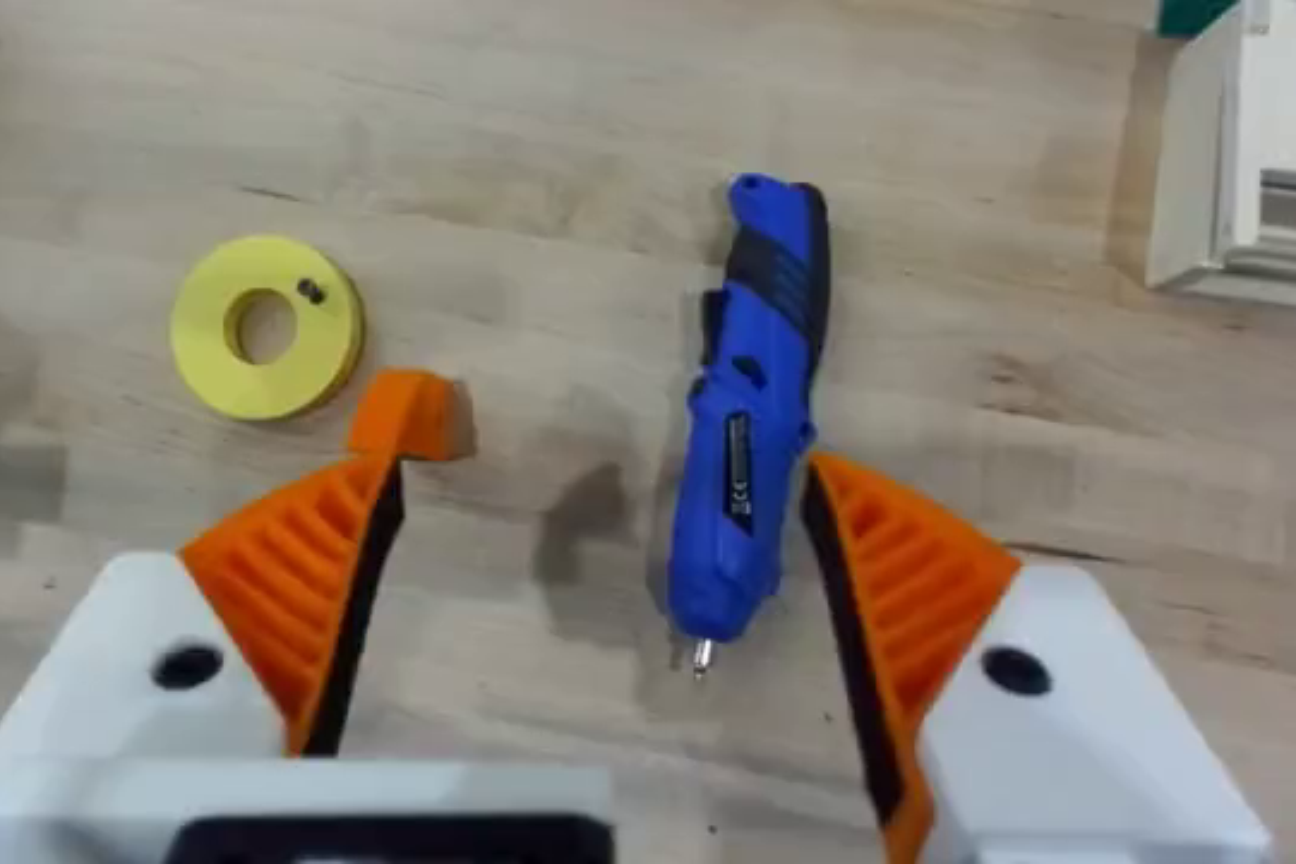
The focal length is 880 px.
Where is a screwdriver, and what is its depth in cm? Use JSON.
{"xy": [747, 411], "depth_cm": 36.9}
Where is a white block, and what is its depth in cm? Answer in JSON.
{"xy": [1242, 145], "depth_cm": 34.5}
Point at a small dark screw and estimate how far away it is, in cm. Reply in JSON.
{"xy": [313, 294], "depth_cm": 40.9}
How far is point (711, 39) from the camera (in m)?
0.43
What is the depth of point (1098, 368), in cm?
39.8
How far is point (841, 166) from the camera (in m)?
0.42
